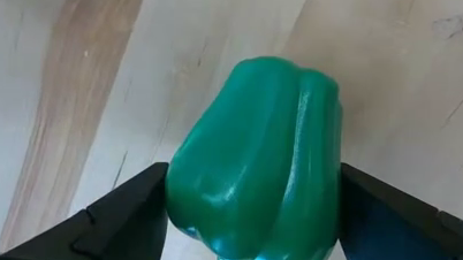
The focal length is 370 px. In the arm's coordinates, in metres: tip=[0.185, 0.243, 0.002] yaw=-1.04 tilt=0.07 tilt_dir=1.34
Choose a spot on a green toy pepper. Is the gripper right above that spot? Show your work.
Green toy pepper: pixel (257, 170)
Going straight down, the gripper lands at: (257, 182)
Gap right in the image: about -0.001 m
Gap up in the image: about 0.011 m
Image right, in the arm's axes = (cos(yaw), sin(yaw)) = (cos(-1.04), sin(-1.04)) = (0.506, -0.862)
Image up, in the arm's axes = (-sin(yaw), cos(yaw)) = (0.862, 0.506)
Move = gap right * image right + gap up * image up = -0.001 * (0.506, -0.862) + 0.011 * (0.862, 0.506) = (0.009, 0.006) m
Goal = tip + move = (0.185, 0.243) + (0.009, 0.006) = (0.194, 0.249) m
Distance to move = sqrt(0.009^2 + 0.006^2) = 0.011 m
Lined up (within 0.02 m)? 0.011 < 0.02, so yes
